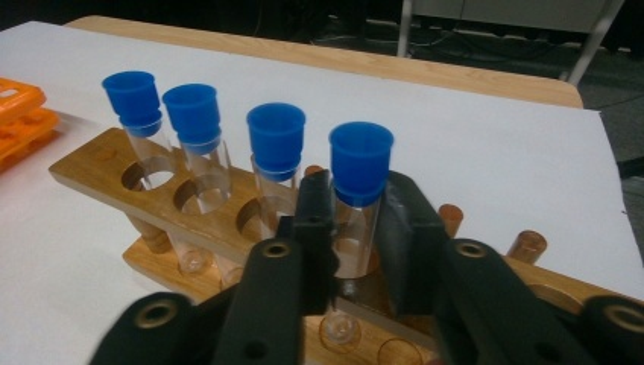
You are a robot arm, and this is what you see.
* **the blue cap located at (360,140) est. width:** 1.3 cm
* **the blue cap located at (360,140) distance to camera:** 8.1 cm
* **true length of the blue cap located at (360,140):** 2.1 cm
